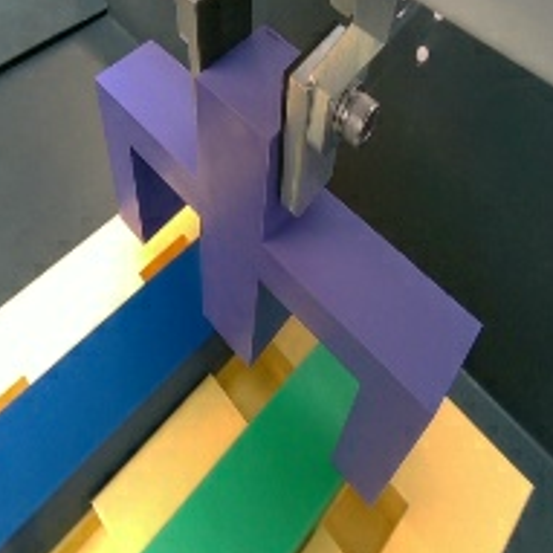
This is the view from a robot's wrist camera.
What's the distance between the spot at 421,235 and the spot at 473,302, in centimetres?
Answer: 4 centimetres or so.
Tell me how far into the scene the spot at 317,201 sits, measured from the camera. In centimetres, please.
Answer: Roughly 16 centimetres from the viewpoint.
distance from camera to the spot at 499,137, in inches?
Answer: It's 10 inches away.
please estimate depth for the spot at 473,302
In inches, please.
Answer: Around 11 inches.
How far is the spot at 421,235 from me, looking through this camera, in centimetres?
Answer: About 30 centimetres.
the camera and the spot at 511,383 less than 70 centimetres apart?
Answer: Yes
